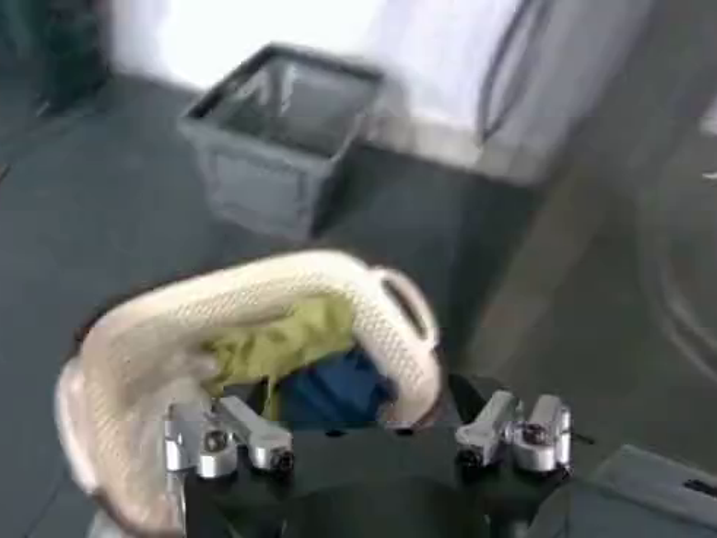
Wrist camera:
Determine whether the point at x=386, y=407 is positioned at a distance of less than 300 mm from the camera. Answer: No
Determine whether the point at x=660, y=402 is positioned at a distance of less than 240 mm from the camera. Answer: No
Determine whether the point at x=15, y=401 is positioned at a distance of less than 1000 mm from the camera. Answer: Yes
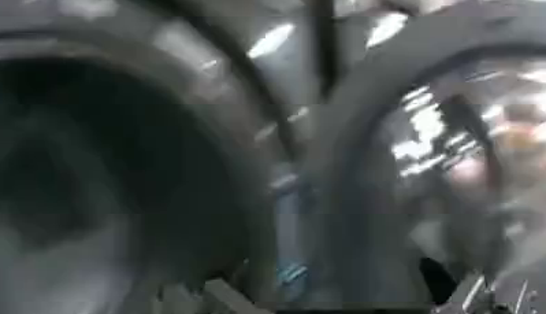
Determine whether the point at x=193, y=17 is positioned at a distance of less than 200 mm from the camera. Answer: No
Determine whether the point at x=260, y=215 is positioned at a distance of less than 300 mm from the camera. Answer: No
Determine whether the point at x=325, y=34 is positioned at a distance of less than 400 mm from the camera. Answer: No
